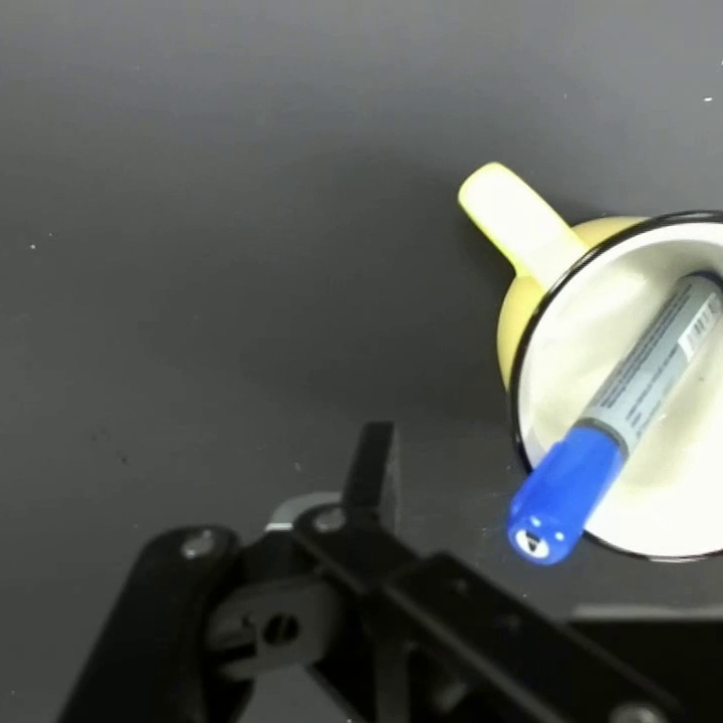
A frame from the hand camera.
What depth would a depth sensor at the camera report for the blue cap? 19 cm
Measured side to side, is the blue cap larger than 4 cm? no
